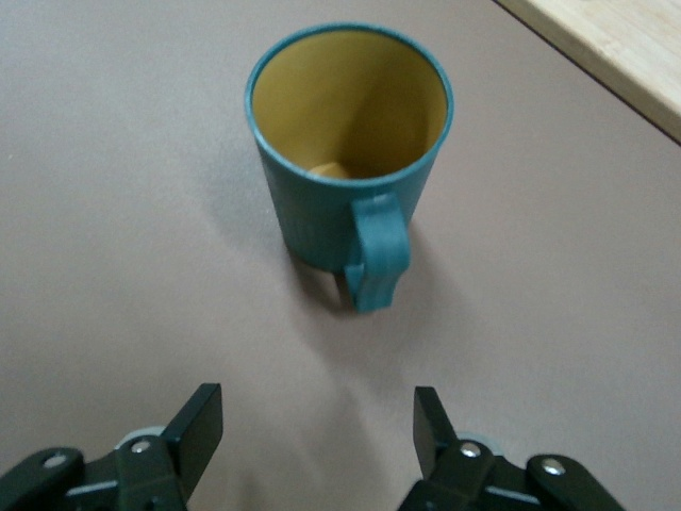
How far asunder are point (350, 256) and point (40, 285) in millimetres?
173

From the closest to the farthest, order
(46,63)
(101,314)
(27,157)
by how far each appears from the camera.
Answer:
(101,314)
(27,157)
(46,63)

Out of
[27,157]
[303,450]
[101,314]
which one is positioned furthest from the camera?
[27,157]

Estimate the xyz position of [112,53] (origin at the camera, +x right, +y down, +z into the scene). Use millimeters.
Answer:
(-168, -150, 297)

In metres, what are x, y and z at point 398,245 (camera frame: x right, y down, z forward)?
(0.020, -0.005, 0.153)

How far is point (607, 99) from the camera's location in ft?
0.96

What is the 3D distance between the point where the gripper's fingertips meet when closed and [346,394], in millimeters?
47

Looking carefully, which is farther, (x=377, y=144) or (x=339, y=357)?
(x=377, y=144)

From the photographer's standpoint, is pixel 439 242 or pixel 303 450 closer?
pixel 303 450

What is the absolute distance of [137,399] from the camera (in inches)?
8.07

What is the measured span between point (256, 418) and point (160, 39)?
0.912ft

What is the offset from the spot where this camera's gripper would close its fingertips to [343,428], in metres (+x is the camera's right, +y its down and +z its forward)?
(0.010, 0.021, 0.038)

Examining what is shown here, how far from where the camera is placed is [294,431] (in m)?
0.20

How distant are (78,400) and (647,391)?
0.29m

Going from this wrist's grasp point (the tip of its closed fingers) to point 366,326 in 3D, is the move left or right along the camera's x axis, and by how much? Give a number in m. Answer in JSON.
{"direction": "right", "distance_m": 0.023}

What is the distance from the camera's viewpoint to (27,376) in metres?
0.21

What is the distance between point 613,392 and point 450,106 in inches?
6.71

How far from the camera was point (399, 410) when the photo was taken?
0.21 m

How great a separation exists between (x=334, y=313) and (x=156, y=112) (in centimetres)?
18.4

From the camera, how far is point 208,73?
0.957 ft

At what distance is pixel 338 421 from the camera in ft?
0.67

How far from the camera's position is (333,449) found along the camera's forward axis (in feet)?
0.65

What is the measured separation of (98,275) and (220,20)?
0.21 metres

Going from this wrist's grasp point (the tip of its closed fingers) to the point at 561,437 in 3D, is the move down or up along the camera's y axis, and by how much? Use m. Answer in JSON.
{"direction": "down", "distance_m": 0.026}

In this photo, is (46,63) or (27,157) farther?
(46,63)

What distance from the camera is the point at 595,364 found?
21.8cm

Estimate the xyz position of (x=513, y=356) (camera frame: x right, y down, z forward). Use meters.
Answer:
(0.090, 0.051, 0.219)
